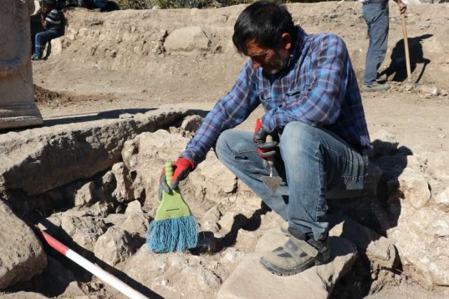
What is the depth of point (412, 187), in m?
2.730
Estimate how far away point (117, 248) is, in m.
2.506
